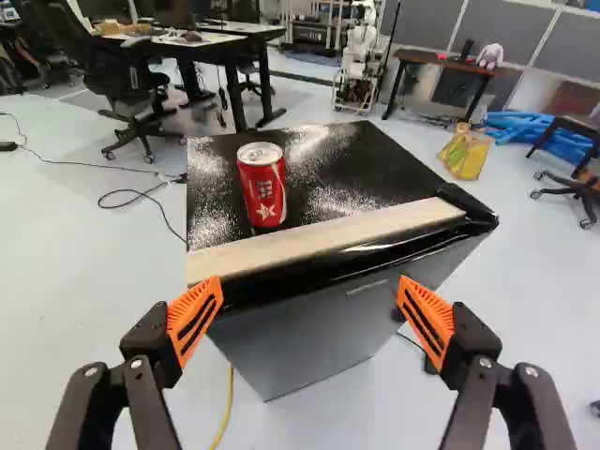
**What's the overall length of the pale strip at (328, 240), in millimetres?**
422 millimetres

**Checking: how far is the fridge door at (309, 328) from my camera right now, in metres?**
0.396 metres

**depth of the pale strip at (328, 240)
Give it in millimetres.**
316 millimetres

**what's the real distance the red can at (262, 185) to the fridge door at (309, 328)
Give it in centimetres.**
26.2 centimetres

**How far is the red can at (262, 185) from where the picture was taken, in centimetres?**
28.2 centimetres

